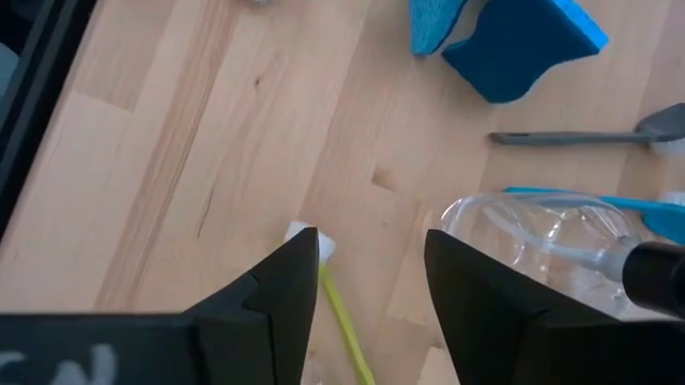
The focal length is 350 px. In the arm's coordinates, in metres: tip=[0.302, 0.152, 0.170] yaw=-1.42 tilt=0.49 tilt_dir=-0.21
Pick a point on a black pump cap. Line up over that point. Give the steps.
Black pump cap: at (655, 262)
Spot straight below the gripper: (315, 232)
Offset right in the image ≈ 0.127 m
Offset up in the image ≈ -0.009 m
Image right, in the arm's axes = (cos(yaw), sin(yaw)) = (cos(-1.42), sin(-1.42)) = (0.150, -0.989)
Image up, in the arm's axes = (-sin(yaw), cos(yaw)) = (0.989, 0.150)
Move = offset right · image right + offset up · image up = 0.127 · (0.150, -0.989) + (-0.009) · (0.989, 0.150) = (0.010, -0.127) m
New position = tip + move = (0.302, 0.152) + (0.010, -0.127) = (0.312, 0.025) m
Distance to move = √(0.010² + (-0.127)²) = 0.127 m
Lined up to begin with (within 0.02 m)? 0.127 ≥ 0.02, so no
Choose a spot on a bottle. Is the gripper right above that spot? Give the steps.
Bottle: at (560, 235)
Spot straight below the gripper: (315, 232)
Offset right in the image ≈ 0.121 m
Offset up in the image ≈ 0.001 m
Image right, in the arm's axes = (cos(yaw), sin(yaw)) = (cos(-1.42), sin(-1.42)) = (0.150, -0.989)
Image up, in the arm's axes = (-sin(yaw), cos(yaw)) = (0.989, 0.150)
Move = offset right · image right + offset up · image up = 0.121 · (0.150, -0.989) + 0.001 · (0.989, 0.150) = (0.019, -0.120) m
New position = tip + move = (0.302, 0.152) + (0.019, -0.120) = (0.321, 0.032) m
Distance to move = √(0.019² + (-0.120)²) = 0.121 m
Lined up (within 0.02 m)? 0.121 ≥ 0.02, so no
